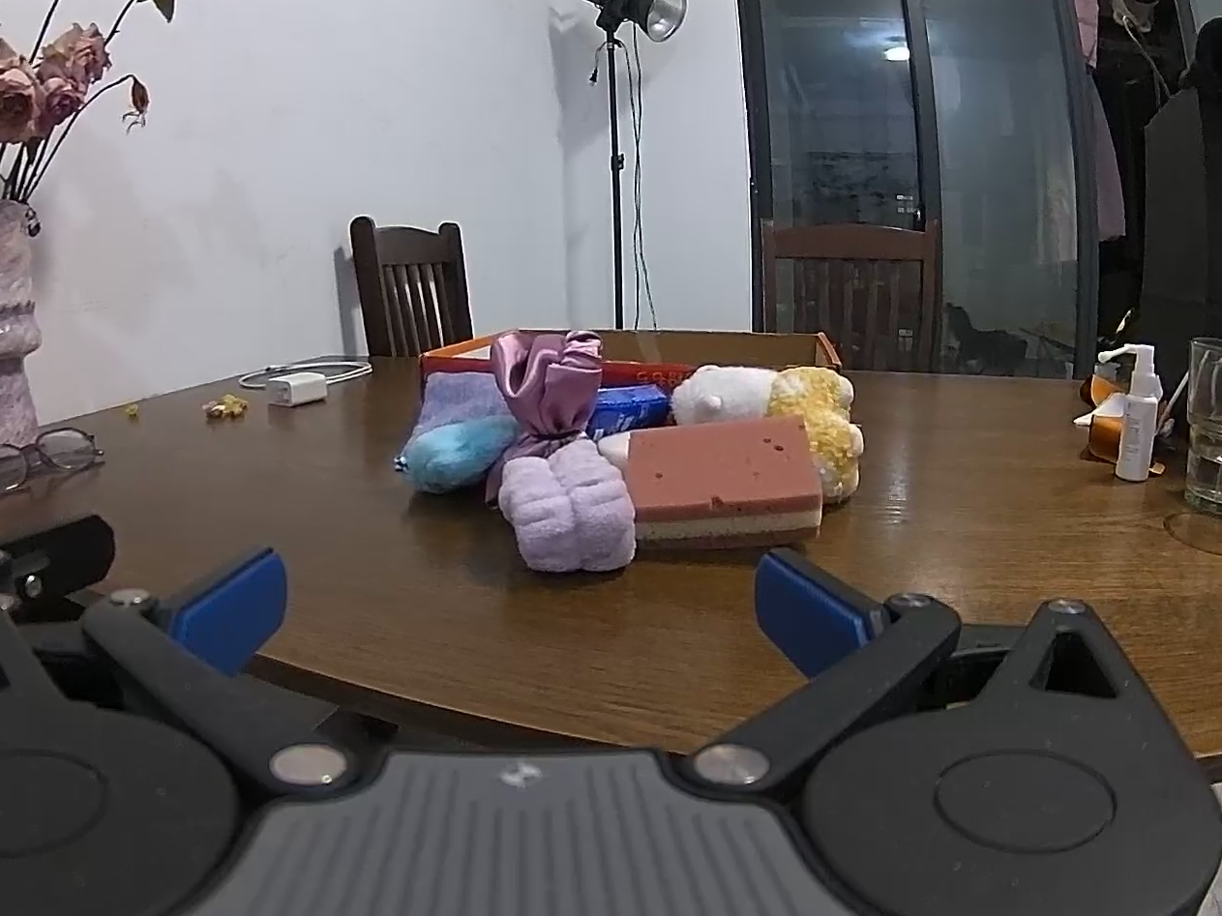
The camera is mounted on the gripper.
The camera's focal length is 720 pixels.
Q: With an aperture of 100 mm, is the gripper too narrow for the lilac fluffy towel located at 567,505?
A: no
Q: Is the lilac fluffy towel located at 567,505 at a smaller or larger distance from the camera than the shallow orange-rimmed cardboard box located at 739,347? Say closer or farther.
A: closer
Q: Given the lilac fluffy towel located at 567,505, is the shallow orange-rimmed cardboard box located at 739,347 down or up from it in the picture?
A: up
